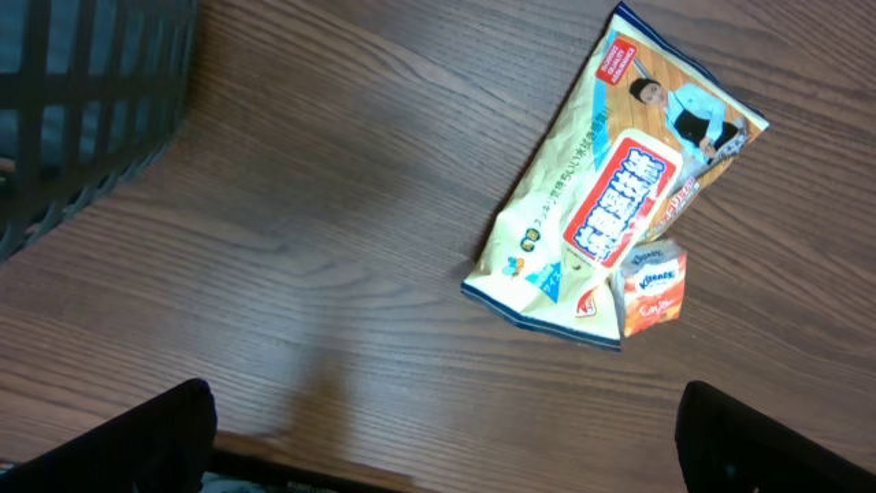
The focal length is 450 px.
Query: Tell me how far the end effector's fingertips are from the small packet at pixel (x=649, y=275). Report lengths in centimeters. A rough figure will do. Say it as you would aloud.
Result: Thirty centimetres
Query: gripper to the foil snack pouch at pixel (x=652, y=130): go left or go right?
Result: Right
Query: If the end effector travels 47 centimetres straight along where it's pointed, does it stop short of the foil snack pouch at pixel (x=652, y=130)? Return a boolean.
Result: False
